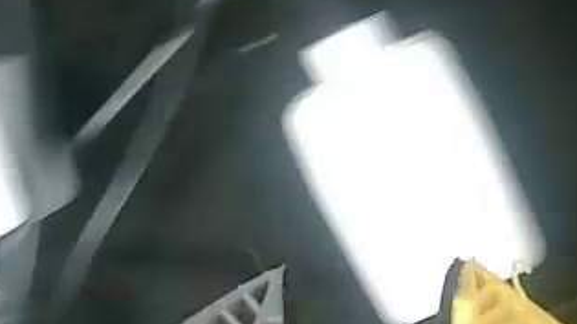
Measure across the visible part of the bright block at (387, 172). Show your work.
Actual span ≈ 3.9 cm
Edges: (319, 207), (491, 121)
Span in the image = sqrt((491 - 319)^2 + (207 - 121)^2) = 192 px
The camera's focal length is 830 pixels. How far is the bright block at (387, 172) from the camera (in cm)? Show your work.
Distance from the camera = focal length * actual span / span in the image = 830 * 3.9 / 192 = 16.9 cm
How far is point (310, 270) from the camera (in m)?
0.18
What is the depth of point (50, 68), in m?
0.16
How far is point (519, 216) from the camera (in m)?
0.17
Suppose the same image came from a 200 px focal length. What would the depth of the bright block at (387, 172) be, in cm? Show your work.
Distance from the camera = focal length * actual span / span in the image = 200 * 3.9 / 192 = 4.1 cm
